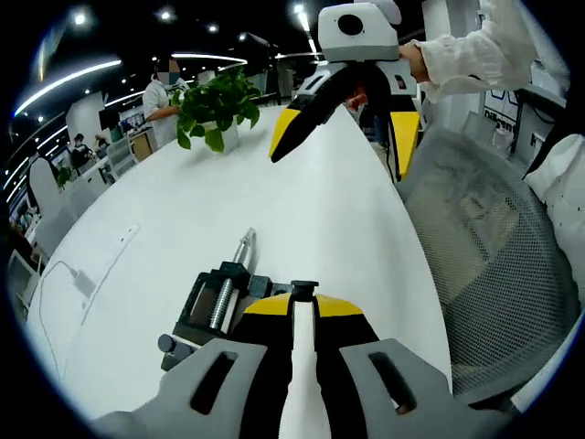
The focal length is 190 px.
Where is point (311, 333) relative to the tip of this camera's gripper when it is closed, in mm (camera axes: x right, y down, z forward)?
(9, 70, 63)

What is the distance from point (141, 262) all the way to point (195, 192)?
0.230 meters

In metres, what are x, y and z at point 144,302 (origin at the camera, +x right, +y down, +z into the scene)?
(-0.234, 0.134, 0.199)

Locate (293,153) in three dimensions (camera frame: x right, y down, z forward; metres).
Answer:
(-0.017, -0.186, 0.573)

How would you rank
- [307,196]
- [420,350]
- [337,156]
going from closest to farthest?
[420,350] < [307,196] < [337,156]

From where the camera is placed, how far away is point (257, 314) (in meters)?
0.082

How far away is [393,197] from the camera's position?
1.181 feet

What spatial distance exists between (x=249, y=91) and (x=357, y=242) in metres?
0.607

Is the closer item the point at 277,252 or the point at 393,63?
the point at 393,63

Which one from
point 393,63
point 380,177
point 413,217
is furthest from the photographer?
point 380,177

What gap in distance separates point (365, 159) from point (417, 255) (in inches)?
13.38

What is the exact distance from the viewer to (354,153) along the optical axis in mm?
547

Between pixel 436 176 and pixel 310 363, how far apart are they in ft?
1.118

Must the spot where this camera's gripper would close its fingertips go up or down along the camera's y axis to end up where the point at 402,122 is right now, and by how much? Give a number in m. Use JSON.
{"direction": "up", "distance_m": 0.120}

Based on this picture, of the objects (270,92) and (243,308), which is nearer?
(243,308)

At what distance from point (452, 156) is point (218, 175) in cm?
55.7

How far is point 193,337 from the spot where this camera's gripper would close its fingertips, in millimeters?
119

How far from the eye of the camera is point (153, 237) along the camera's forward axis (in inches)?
12.32

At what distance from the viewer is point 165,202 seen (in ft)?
1.363

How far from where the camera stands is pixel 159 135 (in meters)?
1.169

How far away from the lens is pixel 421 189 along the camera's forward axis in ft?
1.004

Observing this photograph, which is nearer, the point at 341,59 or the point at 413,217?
the point at 341,59

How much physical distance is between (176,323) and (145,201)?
464 mm

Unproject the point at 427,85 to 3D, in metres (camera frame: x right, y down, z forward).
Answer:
(0.179, -0.180, 0.180)

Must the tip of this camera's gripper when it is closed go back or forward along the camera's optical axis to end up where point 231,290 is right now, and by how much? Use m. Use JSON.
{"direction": "forward", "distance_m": 0.076}

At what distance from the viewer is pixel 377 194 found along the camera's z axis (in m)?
0.371

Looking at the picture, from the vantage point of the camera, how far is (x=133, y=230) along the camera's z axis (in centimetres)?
33.3
